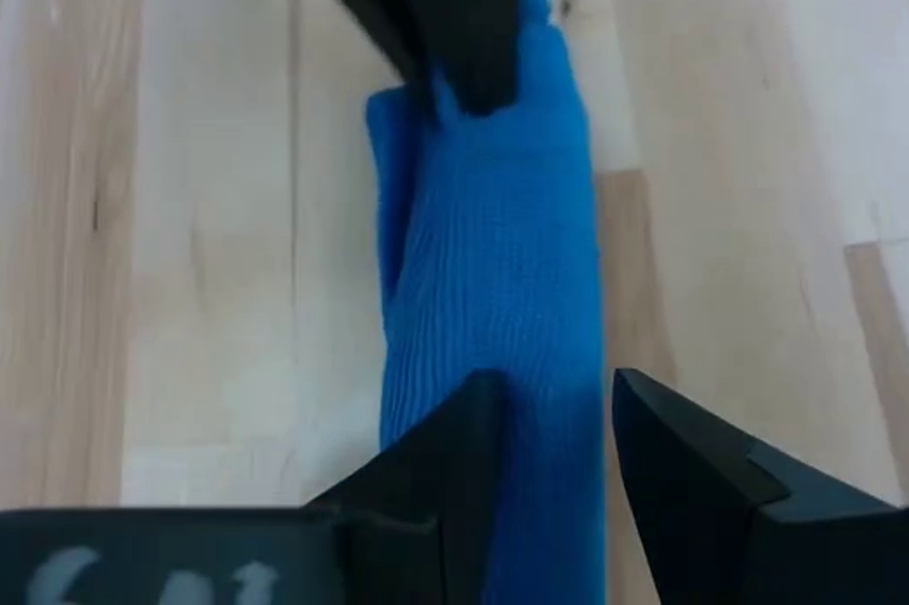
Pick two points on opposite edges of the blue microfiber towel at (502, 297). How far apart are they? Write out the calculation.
True span ≈ 5.0 cm
Edge pixels: (382, 303), (601, 293)
Span in pixels = √((601 − 382)² + (303 − 293)²) = 219 px
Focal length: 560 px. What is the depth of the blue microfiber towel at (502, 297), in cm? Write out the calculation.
Depth = focal length × true span ÷ span in pixels = 560 × 5.0 ÷ 219 = 12.8 cm
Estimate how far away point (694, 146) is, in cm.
14.0
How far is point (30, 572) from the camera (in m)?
0.04
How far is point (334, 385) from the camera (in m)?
0.13
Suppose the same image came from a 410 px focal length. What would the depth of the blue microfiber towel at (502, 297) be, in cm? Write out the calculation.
Depth = focal length × true span ÷ span in pixels = 410 × 5.0 ÷ 219 = 9.4 cm
